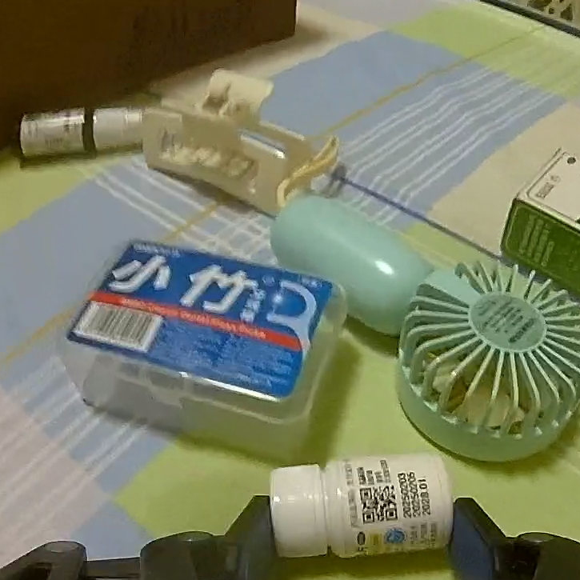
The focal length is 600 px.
Which of the two, the small white bottle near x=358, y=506 or the fan, is physically smaller?
Answer:
small white bottle
The fan is fixed in place; which horizontal direction should the small white bottle be shifted to reach it?
Answer:
right
Moving the small white bottle toward the fan: up or down, as seen in the picture?
Answer:
up
